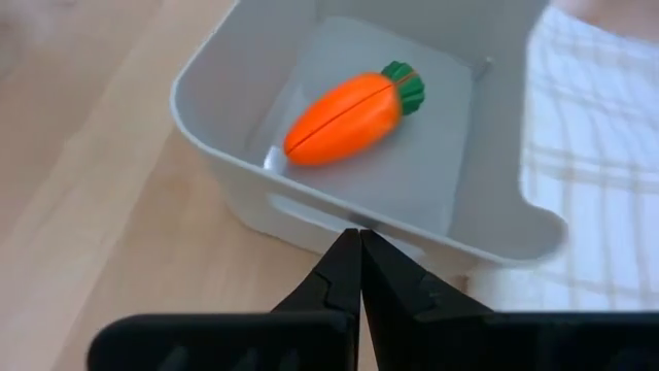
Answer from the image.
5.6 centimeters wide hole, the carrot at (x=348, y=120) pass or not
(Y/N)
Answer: Y
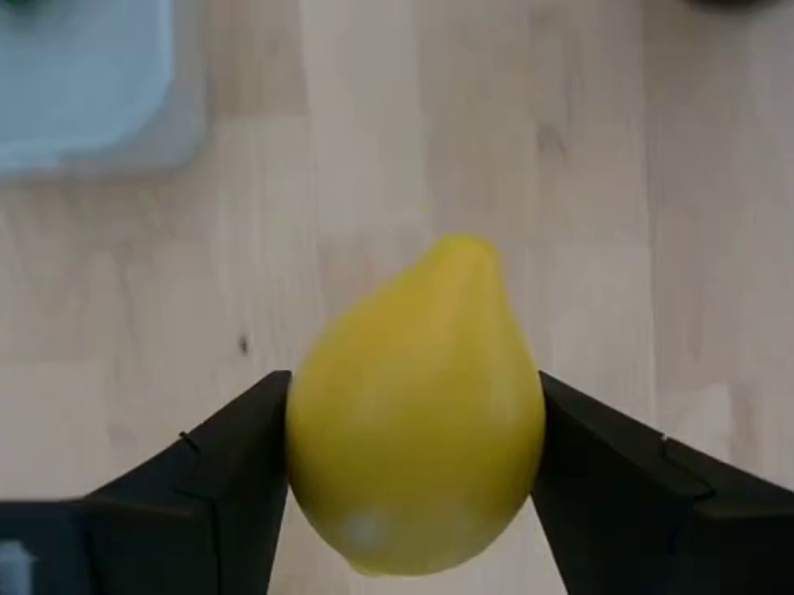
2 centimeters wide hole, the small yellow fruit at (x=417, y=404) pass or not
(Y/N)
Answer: N
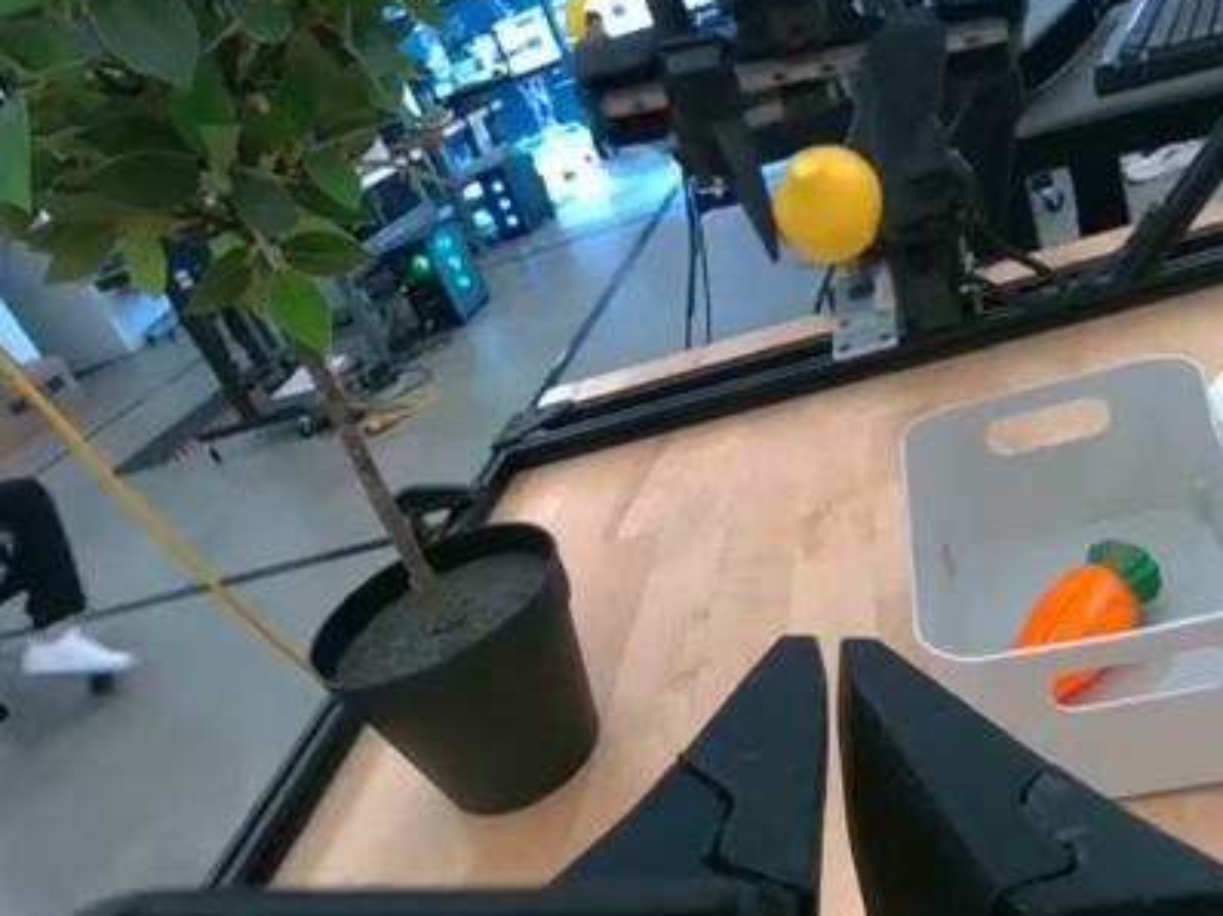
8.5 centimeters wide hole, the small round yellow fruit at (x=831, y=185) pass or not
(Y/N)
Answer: Y
